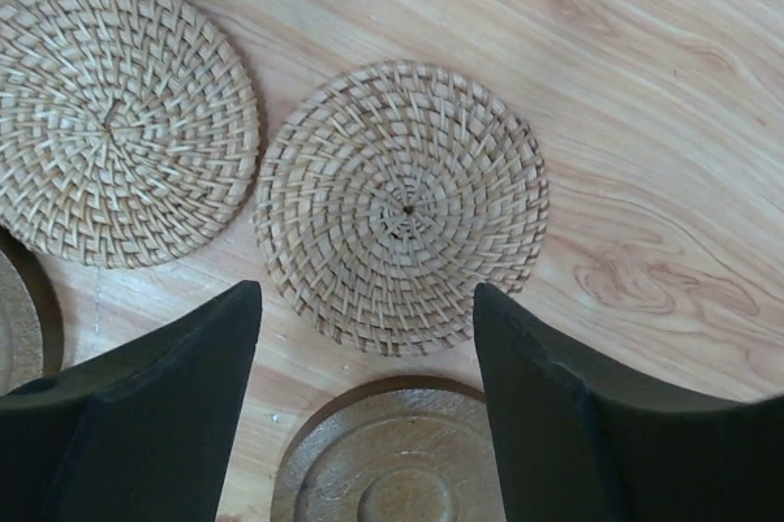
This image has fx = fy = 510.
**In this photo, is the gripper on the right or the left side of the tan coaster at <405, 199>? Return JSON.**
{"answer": "left"}

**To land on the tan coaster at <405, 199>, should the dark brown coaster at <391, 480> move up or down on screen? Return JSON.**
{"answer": "up"}

